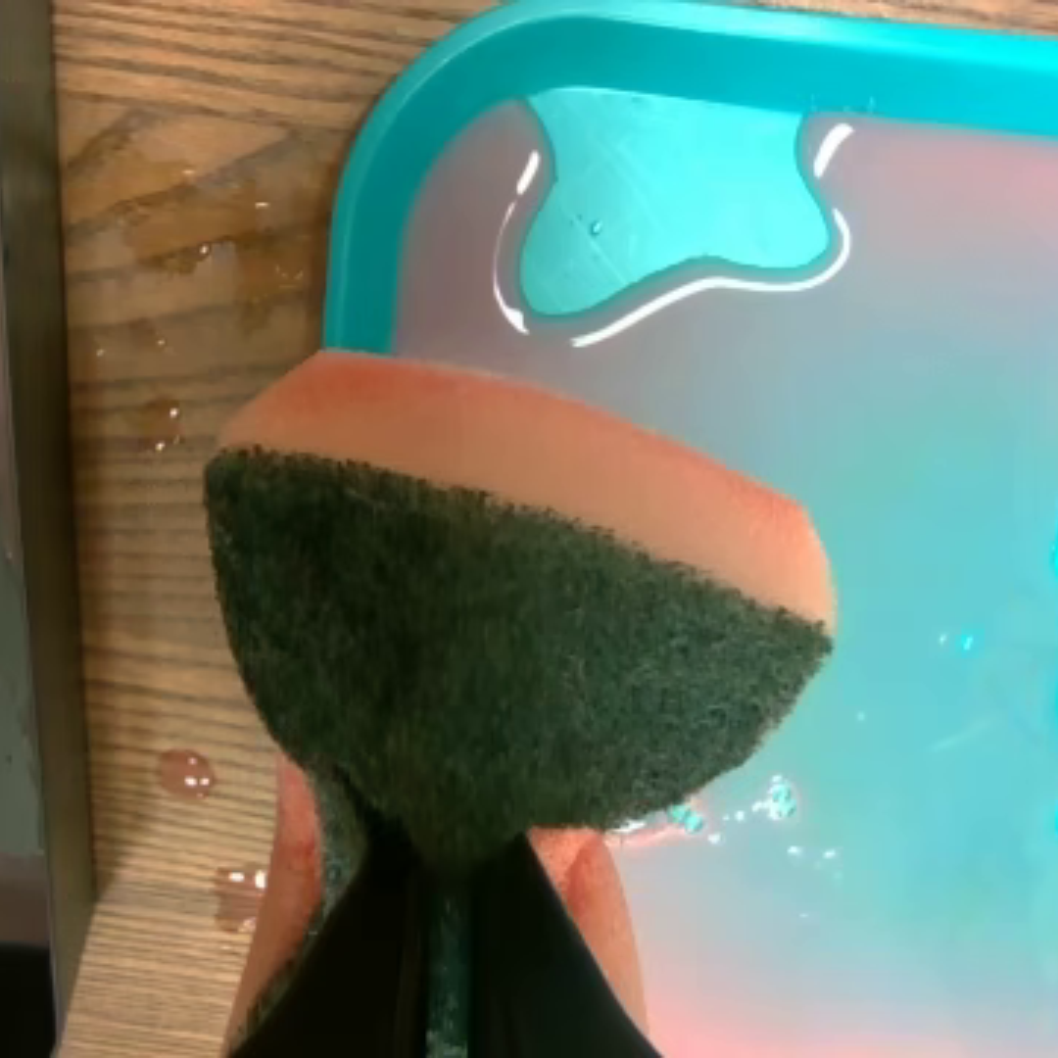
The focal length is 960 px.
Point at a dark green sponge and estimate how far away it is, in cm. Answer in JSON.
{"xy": [506, 671], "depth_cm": 8.1}
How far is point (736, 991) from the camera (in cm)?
26.1
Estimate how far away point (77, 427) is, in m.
0.217
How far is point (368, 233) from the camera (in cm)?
19.2
